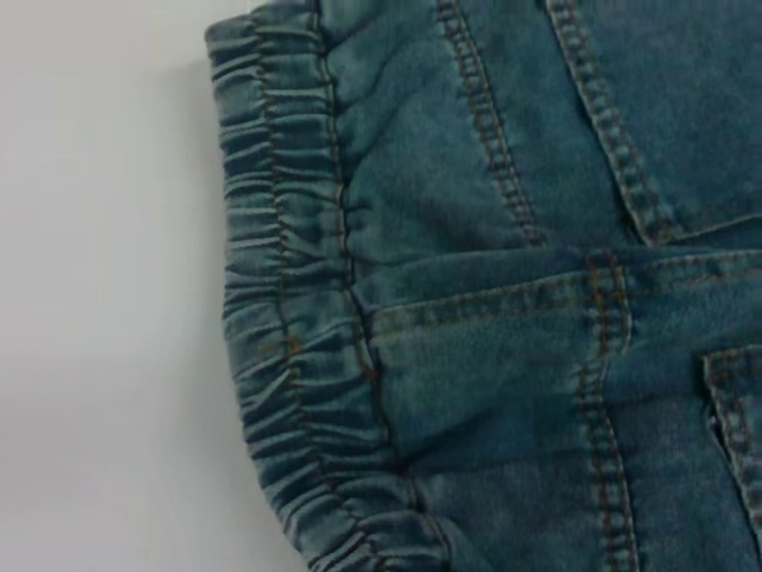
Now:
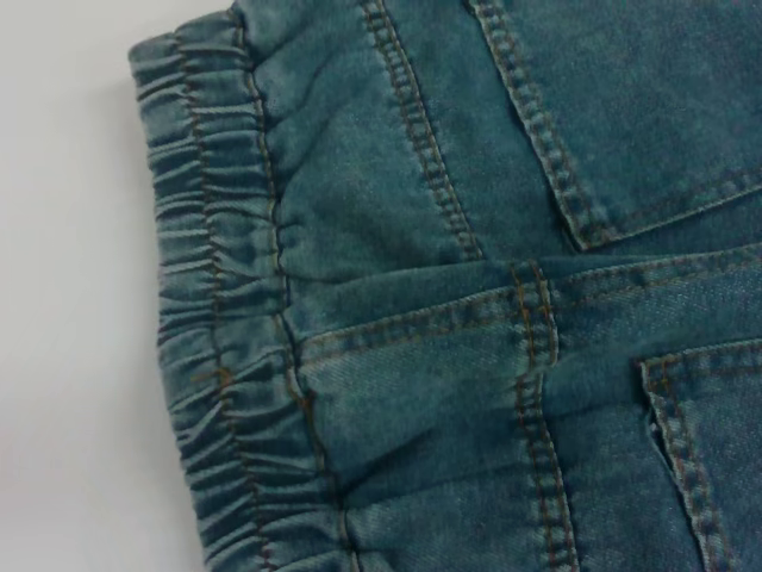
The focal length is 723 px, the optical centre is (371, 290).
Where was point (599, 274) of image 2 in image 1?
[674, 263]
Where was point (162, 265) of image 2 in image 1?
[230, 240]
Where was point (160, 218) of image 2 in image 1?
[229, 196]
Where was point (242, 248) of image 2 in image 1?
[309, 228]
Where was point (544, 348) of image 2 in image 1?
[617, 334]
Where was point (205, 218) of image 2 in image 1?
[274, 198]
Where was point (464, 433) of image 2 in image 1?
[526, 416]
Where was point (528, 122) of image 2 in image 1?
[595, 117]
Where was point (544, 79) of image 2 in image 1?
[613, 75]
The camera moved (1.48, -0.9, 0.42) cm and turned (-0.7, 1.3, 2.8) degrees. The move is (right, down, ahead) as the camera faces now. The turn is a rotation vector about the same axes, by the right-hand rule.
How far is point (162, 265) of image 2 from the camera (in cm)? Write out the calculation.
Match in image 1: (230, 240)
Lens distortion: small
Corrected for the turn = (230, 240) rotated by (0.7, -1.3, -2.8) degrees = (210, 238)
Shift in x = 210 - 162 = 48 px
Pixels from centre = 210 - 371 = -161 px
Depth = (focal length * move right - pixels from centre * move ahead) / shift = (723 * 1.48 - (-161) * 0.42) / 48 = (1070.04 - (-67.62)) / 48 = 1137.66 / 48 = 23.7 cm
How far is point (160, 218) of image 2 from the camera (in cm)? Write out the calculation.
Match in image 1: (229, 196)
Lens distortion: small
Corrected for the turn = (229, 196) rotated by (0.7, -1.3, -2.8) degrees = (207, 194)
Shift in x = 207 - 160 = 47 px
Pixels from centre = 207 - 371 = -164 px
Depth = (focal length * move right - pixels from centre * move ahead) / shift = (723 * 1.48 - (-164) * 0.42) / 47 = (1070.04 - (-68.88)) / 47 = 1138.92 / 47 = 24.2 cm
